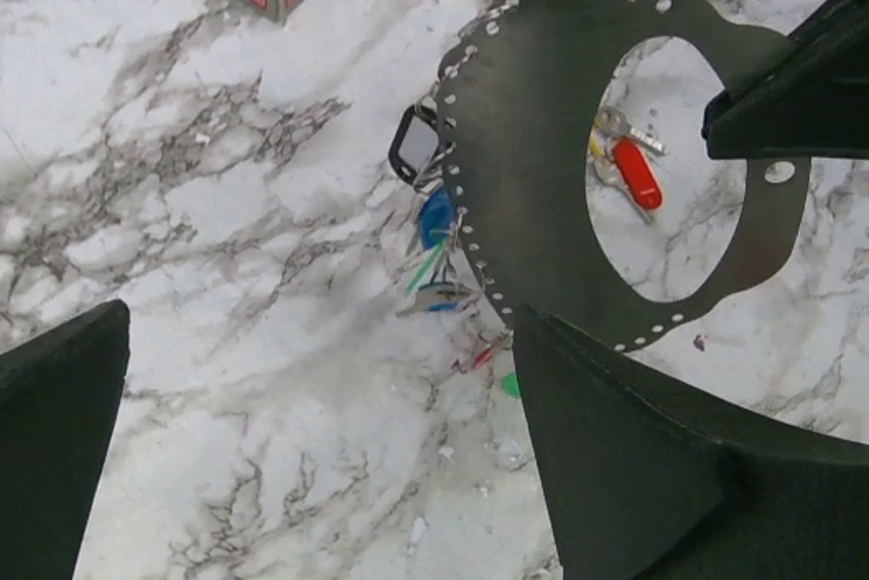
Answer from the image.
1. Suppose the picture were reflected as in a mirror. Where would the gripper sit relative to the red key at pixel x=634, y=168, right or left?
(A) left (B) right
(B)
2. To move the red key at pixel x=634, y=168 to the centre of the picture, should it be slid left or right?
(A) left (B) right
(A)
